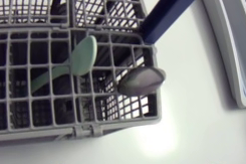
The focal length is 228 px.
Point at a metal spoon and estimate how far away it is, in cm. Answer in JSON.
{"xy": [144, 77], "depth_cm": 15.1}
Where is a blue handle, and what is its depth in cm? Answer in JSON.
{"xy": [172, 2], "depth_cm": 14.0}
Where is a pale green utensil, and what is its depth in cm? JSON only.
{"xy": [84, 55], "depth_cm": 13.7}
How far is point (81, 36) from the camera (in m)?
0.153
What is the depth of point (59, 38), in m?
0.144
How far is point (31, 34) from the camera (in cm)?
13.8
